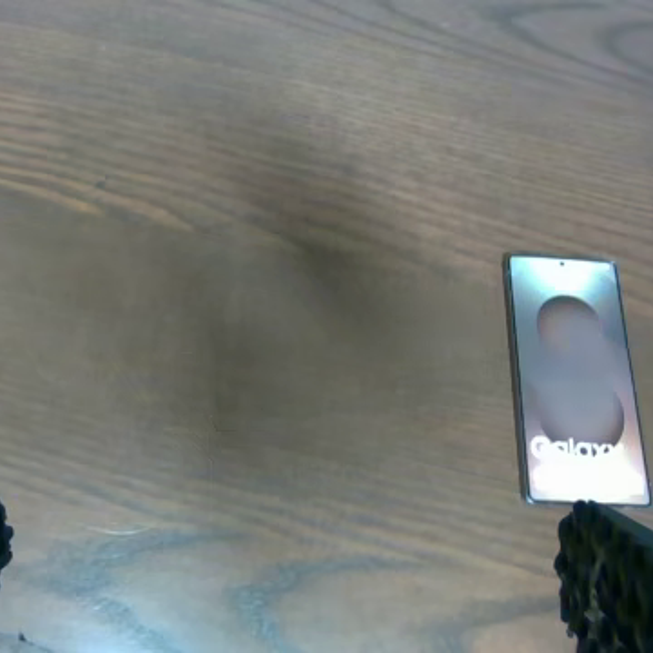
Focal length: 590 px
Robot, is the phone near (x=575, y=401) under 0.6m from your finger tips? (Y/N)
Y
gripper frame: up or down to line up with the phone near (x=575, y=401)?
down
